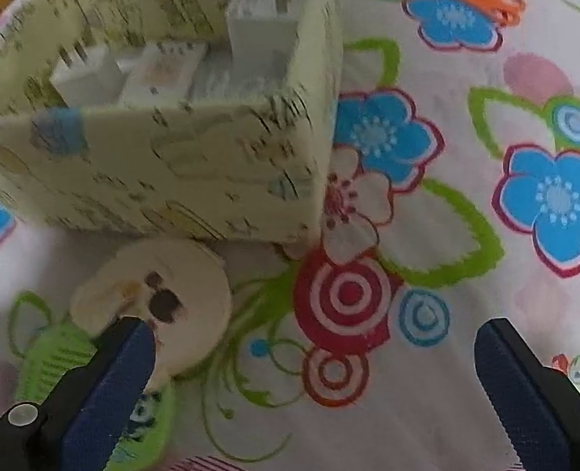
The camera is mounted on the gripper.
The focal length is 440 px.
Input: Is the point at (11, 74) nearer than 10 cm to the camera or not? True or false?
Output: False
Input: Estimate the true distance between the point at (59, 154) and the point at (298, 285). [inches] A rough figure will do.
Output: 5 in
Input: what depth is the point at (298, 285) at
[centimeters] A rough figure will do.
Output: 21 cm
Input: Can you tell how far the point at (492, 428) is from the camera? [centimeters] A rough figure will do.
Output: 16 cm
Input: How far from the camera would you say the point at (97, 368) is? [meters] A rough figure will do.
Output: 0.09 m
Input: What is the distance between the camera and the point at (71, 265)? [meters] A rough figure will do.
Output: 0.23 m
